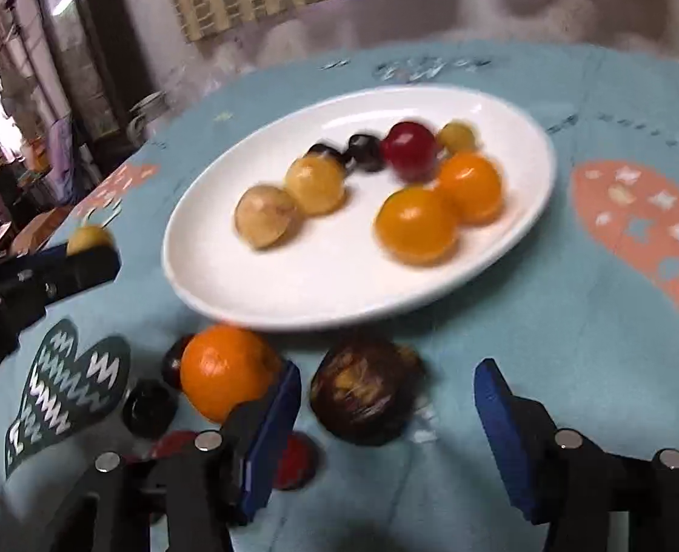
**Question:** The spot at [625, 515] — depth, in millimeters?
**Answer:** 78

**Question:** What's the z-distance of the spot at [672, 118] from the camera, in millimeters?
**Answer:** 199

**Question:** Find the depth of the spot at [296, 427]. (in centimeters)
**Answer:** 14.9

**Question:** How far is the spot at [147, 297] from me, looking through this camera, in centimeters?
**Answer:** 24.7

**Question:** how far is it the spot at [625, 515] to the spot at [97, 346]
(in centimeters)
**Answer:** 31.5

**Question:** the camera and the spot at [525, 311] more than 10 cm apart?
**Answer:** Yes

